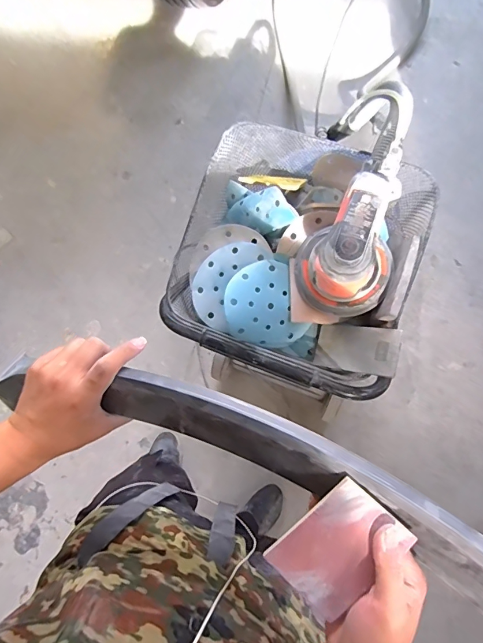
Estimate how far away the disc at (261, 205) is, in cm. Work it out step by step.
Edges: (225, 215), (298, 215)
Real span ≈ 11.8 cm
Span in the image = 298 - 225 = 73 px
Focal length ≈ 420 px
Depth = focal length * real span / span in the image = 420 * 11.8 / 73 = 67.9 cm
